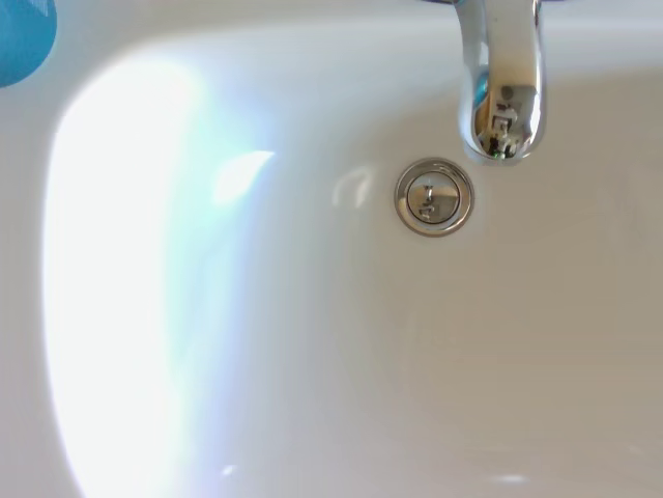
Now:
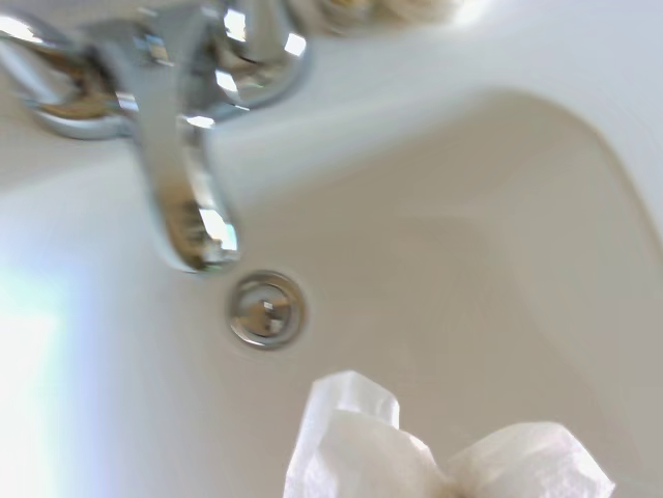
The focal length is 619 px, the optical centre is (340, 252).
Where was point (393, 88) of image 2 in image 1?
out of view
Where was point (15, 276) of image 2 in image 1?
[209, 97]
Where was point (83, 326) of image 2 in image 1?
[261, 162]
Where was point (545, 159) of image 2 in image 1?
out of view
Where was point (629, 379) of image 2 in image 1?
out of view
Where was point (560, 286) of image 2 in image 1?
out of view
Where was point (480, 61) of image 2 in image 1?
out of view
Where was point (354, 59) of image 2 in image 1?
out of view
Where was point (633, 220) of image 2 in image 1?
out of view
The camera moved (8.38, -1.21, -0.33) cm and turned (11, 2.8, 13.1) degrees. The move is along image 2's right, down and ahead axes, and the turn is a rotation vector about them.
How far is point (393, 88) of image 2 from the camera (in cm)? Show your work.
Same point in image 1: out of view, so can't triangulate
Depth: about 41.1 cm
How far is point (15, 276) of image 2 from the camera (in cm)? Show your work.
Same point in image 1: (209, 97)
Lens distortion: small
Without the rotation = (209, 97) rotated by (-11, -2.8, -13.1) degrees = (163, 253)
Parallax in x = 163 - 15 = 148 px
Pixels from centre = 163 - 340 = -177 px
Depth = (focal length * move right - pixels from centre * move ahead) / parallax = (619 * 8.38 - (-177) * (-0.33)) / 148 = (5187.22 - 58.41) / 148 = 5128.81 / 148 = 34.7 cm
